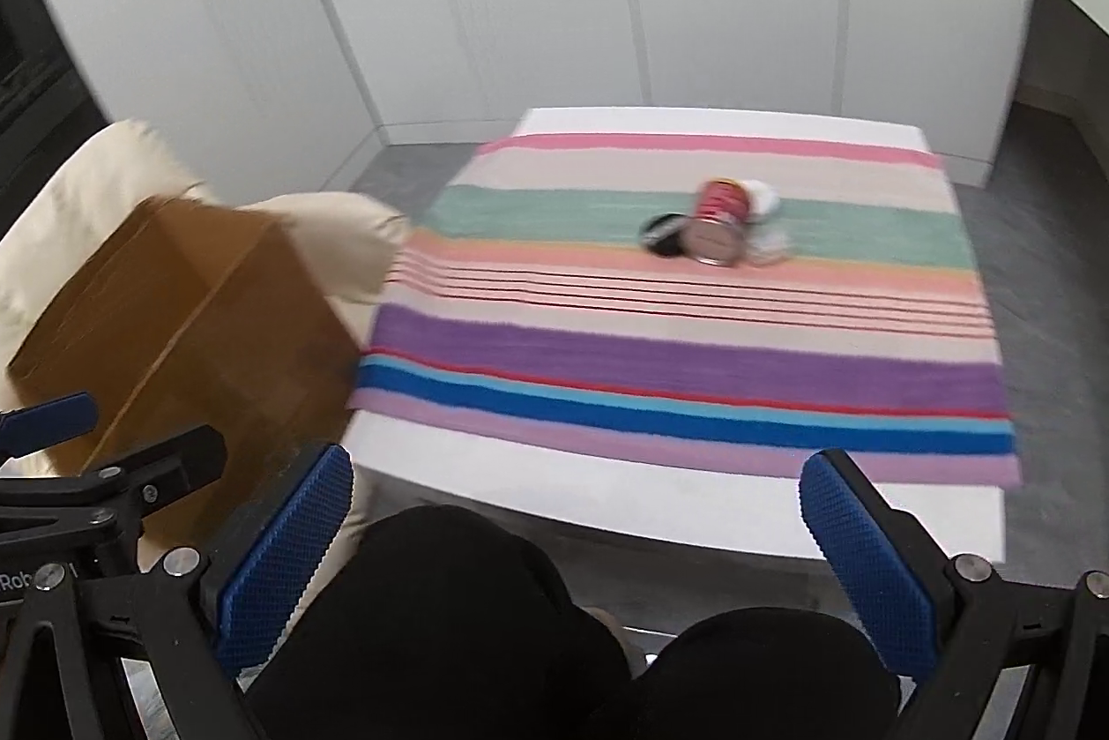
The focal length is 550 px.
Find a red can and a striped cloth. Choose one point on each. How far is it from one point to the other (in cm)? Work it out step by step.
Red can: at (712, 235), depth: about 47.5 cm
Striped cloth: at (526, 319), depth: about 49.6 cm
Gap in the image plane: about 18.4 cm
Depth gap = 49.6 - 47.5 = 2.1 cm
Straight-line distance = sqrt(gap in the image plane^2 + depth gap^2) = sqrt(18.4^2 + 2.1^2) = 18.5 cm
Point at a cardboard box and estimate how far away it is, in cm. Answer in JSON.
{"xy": [194, 319], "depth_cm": 31.9}
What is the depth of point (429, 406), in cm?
45.0
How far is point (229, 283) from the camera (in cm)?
34.6
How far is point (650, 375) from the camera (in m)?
0.434
